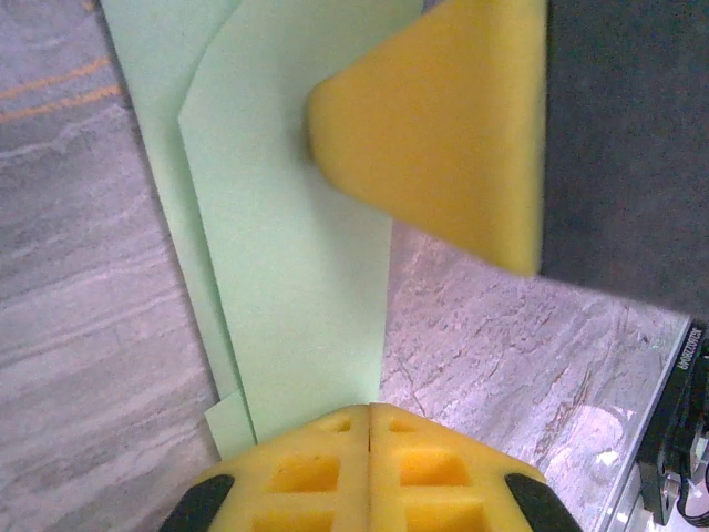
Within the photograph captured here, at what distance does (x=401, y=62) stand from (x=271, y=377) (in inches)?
2.24

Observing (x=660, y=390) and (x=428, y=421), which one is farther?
(x=660, y=390)

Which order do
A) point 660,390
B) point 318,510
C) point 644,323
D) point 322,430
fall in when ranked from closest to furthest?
point 318,510
point 322,430
point 644,323
point 660,390

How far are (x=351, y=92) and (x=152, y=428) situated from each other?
59 mm

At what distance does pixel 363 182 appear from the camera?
65 mm

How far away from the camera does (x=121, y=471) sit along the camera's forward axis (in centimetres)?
6.4

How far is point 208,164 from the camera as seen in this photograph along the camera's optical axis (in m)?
0.068

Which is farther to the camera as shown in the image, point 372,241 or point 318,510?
point 372,241

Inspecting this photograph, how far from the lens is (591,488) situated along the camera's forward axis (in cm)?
20.2

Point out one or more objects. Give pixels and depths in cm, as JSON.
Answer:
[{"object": "folded layers", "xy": [289, 278], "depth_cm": 7.9}]

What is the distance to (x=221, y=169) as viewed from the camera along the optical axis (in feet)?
0.226

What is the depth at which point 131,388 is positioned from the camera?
0.210 ft

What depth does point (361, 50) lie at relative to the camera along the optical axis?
84 mm

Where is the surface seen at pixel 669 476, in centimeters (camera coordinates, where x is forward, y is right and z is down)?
(27.1, 19.5, 13.2)

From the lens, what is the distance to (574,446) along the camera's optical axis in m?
0.183

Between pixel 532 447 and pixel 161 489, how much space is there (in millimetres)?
132

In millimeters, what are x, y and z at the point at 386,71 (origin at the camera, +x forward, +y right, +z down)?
(56, 3, -25)

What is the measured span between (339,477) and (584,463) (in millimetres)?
177
